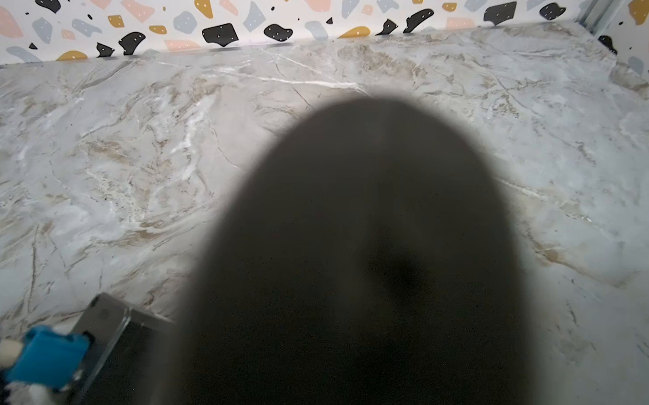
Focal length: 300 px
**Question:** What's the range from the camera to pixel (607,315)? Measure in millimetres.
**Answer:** 265 millimetres

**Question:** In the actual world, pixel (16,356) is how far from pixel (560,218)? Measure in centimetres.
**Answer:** 40.0 centimetres

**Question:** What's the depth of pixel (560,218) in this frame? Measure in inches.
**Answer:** 12.3 inches

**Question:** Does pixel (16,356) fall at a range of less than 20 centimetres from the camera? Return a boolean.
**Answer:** True

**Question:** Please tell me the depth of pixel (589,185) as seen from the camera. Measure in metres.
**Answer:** 0.334 metres

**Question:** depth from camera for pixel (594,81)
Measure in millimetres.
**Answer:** 426 millimetres

